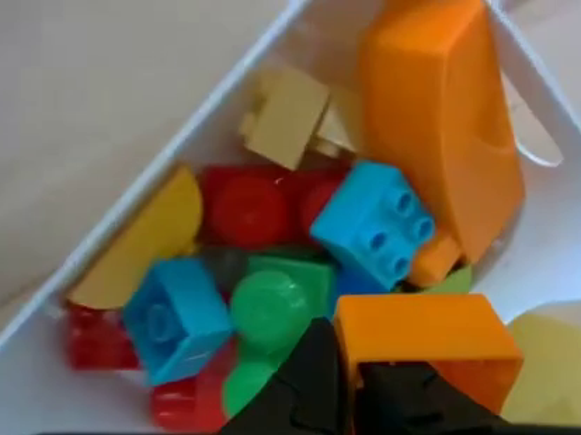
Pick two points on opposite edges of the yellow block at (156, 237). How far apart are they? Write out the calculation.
Actual size ≈ 5.8 cm
Edge pixels: (95, 307), (199, 191)
Size in the image = √((199 - 95)² + (307 - 191)²) = 156 px
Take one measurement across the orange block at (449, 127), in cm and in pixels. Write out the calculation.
Actual size ≈ 4.5 cm
Edge pixels: (365, 145), (507, 116)
Size in the image = √((507 - 365)² + (145 - 116)²) = 145 px
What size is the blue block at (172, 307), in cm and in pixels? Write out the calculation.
Actual size ≈ 4.3 cm
Edge pixels: (154, 264), (199, 371)
Size in the image = √((199 - 154)² + (371 - 264)²) = 116 px
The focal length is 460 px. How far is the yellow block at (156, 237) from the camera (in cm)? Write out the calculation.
Distance from the camera = focal length × actual size / size in the image = 460 × 5.8 / 156 = 17.1 cm
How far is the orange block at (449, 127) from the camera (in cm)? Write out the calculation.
Distance from the camera = focal length × actual size / size in the image = 460 × 4.5 / 145 = 14.3 cm
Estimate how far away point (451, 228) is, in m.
0.163
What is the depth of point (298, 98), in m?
0.160
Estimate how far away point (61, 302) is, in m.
0.174
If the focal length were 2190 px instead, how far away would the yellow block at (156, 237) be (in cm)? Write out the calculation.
Distance from the camera = focal length × actual size / size in the image = 2190 × 5.8 / 156 = 81.4 cm
